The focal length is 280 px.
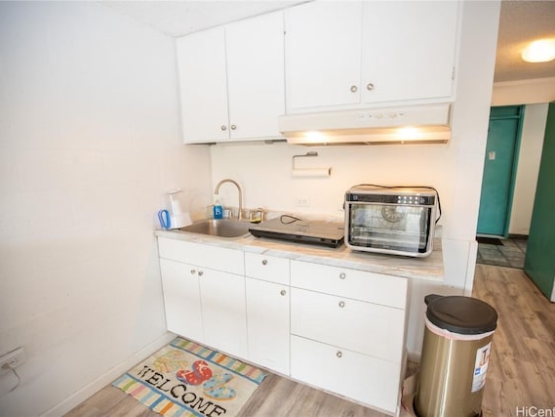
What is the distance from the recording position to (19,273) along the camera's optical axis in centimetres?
140

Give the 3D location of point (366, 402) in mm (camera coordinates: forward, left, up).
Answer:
(1517, -489, -1065)

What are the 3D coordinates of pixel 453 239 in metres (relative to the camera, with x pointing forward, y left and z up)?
(1.78, -1.14, -0.20)

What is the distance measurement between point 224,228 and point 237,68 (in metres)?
1.22

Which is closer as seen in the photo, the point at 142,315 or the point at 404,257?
the point at 404,257

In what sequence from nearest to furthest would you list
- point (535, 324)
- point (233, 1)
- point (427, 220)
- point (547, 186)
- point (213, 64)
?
1. point (427, 220)
2. point (233, 1)
3. point (213, 64)
4. point (535, 324)
5. point (547, 186)

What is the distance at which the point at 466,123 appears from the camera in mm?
1663

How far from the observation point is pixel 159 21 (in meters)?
1.82

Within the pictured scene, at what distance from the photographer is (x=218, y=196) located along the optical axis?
2.49 meters

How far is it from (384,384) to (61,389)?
1784mm

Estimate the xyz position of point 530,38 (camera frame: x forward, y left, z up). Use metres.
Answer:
(2.25, -2.08, 1.40)

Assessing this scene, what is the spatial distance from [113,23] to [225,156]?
1.12 metres

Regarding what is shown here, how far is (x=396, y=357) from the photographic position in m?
1.40

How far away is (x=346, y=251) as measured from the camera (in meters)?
1.55

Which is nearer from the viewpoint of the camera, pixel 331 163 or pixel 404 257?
pixel 404 257

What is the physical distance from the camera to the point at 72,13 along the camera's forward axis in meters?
1.52

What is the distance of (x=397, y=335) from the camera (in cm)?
138

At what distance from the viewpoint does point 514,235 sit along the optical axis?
4.70 m

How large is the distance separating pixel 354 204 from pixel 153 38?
1.75 metres

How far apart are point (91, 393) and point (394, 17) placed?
9.00 feet

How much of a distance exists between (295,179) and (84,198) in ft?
4.48

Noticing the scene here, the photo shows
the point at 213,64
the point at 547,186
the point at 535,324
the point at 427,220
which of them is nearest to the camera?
the point at 427,220

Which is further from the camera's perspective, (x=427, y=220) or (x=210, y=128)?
(x=210, y=128)
